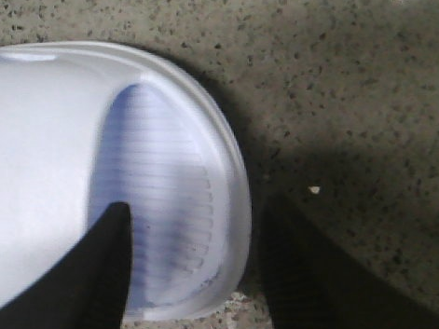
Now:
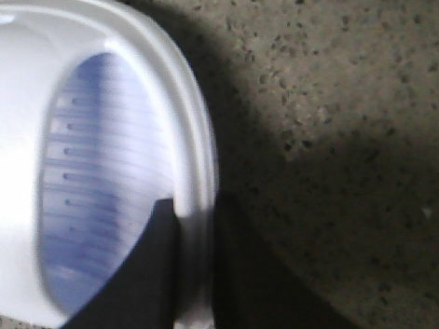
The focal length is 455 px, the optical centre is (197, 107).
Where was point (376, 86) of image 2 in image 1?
[274, 102]
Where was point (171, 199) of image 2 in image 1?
moved
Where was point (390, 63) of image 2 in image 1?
[282, 85]
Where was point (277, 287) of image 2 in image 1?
on the gripper
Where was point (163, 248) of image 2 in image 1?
on the gripper
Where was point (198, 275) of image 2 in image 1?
on the gripper
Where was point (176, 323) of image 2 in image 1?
on the gripper
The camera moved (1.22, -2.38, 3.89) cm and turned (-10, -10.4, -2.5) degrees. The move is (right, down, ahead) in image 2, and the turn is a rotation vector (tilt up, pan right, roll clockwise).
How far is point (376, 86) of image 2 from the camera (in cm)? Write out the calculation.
In image 1: (274, 102)
Lens distortion: small
Without the rotation = (274, 102) rotated by (10, 10.4, 2.5) degrees = (367, 25)
Disparity in y = 25 - 86 = -61 px
Pixels from centre = 25 - 107 = -82 px
Depth = (focal length * move down - pixels from centre * move ahead) / disparity = (455 * (-2.38) - (-82) * 3.89) / (-61) = (-1082.9 - (-318.98)) / (-61) = -763.92 / (-61) = 12.5 cm
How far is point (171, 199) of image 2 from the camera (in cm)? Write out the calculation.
In image 1: it moved, so can't triangulate
Estimated depth: about 11.1 cm
